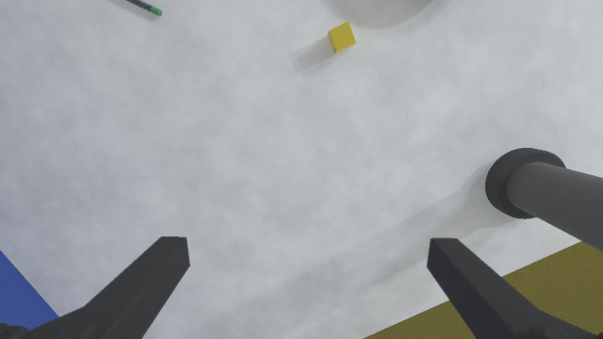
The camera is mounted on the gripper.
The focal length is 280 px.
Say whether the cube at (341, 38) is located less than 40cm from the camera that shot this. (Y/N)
Y.
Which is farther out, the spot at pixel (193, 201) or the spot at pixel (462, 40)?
The spot at pixel (193, 201).
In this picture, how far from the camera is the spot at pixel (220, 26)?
Approx. 33.0cm.
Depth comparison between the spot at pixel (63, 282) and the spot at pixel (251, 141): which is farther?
The spot at pixel (63, 282).
